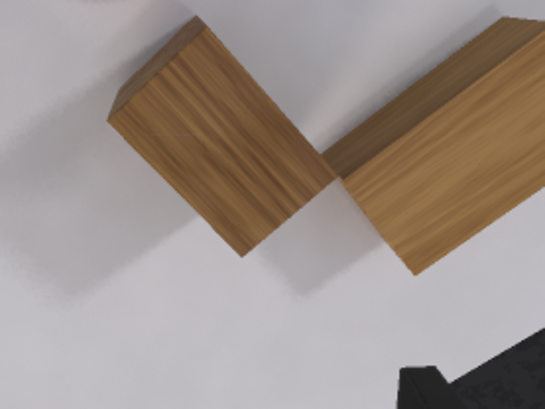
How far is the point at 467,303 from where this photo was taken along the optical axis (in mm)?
282

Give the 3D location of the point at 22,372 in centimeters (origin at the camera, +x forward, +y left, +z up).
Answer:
(26.0, 10.5, -7.1)

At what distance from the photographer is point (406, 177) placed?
0.728 ft

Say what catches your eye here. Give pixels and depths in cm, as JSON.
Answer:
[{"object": "block", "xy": [219, 138], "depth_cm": 18.2}]

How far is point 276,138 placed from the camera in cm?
18.5

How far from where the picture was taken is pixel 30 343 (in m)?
0.256

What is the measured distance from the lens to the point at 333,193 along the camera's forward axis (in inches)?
10.06

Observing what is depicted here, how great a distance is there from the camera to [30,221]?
239mm

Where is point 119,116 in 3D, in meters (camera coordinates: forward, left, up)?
(0.175, 0.043, 0.024)

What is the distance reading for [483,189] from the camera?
228 millimetres

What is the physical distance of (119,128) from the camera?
0.176 meters
